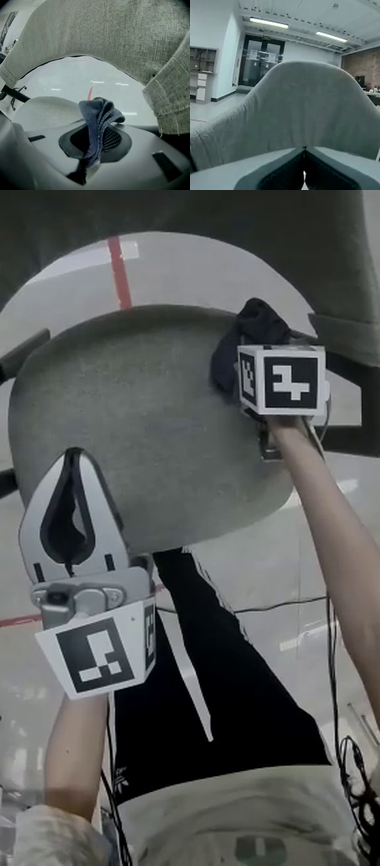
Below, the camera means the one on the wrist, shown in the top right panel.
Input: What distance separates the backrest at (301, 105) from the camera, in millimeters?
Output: Around 332 mm.
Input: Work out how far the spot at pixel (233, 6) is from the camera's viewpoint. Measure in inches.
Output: 113.8 in.
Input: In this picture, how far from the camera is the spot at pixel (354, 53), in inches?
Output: It's 192.0 in away.
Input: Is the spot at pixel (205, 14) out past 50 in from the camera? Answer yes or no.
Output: yes
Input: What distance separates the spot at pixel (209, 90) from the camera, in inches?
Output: Looks like 114.9 in.
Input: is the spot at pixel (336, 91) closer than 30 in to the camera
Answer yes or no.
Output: yes
